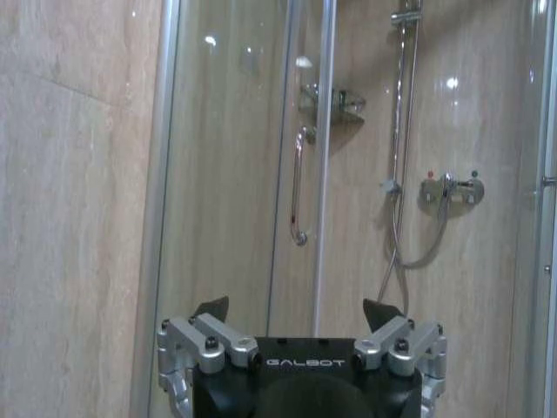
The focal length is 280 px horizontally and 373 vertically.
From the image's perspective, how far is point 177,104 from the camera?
0.749 m

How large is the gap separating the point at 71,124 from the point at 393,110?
1154 mm

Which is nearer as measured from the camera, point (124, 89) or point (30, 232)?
point (30, 232)

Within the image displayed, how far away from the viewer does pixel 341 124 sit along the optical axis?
4.500ft

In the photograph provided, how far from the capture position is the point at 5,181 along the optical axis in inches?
20.07

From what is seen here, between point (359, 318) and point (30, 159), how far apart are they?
3.748ft

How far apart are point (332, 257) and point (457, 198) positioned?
532mm

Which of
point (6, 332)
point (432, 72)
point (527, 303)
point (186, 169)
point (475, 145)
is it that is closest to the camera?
point (6, 332)

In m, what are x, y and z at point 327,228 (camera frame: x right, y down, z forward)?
(0.211, 0.058, 1.335)

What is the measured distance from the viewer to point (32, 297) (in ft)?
1.798

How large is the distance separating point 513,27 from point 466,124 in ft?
0.953

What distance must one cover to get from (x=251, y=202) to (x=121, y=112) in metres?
0.482

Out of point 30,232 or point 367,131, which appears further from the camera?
point 367,131

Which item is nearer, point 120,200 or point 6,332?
point 6,332

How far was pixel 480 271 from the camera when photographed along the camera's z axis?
1.022 metres

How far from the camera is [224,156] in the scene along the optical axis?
0.921m

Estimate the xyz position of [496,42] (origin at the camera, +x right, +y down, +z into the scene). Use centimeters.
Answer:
(80.7, -48.1, 106.3)

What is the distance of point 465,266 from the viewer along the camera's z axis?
41.31 inches

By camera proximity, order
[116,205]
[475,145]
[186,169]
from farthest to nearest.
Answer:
1. [475,145]
2. [186,169]
3. [116,205]

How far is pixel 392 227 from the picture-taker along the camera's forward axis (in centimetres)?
119.5

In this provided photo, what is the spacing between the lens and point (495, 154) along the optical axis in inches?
40.85

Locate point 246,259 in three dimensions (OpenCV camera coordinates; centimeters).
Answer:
(-13.2, 12.8, 103.2)

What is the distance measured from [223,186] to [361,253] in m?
0.664
